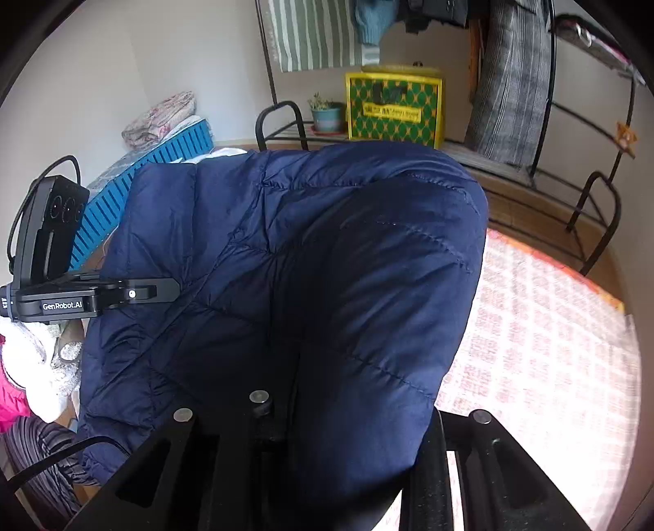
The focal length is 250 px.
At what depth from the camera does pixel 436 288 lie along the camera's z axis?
90 mm

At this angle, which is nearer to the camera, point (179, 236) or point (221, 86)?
point (179, 236)

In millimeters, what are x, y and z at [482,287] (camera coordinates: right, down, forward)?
(202, 8, 289)

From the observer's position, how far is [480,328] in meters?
0.26

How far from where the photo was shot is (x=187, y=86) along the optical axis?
1.36m

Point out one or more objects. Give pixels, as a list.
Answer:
- jacket [307, 266]

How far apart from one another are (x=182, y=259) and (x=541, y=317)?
413mm

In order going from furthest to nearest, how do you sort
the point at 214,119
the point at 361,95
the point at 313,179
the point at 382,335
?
1. the point at 214,119
2. the point at 361,95
3. the point at 313,179
4. the point at 382,335

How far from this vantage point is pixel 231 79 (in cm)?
122.5

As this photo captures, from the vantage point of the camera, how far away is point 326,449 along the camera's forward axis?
65 mm

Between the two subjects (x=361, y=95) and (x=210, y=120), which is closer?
(x=361, y=95)

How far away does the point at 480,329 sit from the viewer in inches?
10.08

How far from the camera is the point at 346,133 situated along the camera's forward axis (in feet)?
2.92

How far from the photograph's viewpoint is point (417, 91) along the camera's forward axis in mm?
589

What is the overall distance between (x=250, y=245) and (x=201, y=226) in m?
0.05

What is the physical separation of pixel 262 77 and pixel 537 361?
1779 mm

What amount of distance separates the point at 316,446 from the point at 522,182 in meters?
0.99

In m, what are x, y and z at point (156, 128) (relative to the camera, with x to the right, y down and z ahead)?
(-1.345, -1.200, 1.354)
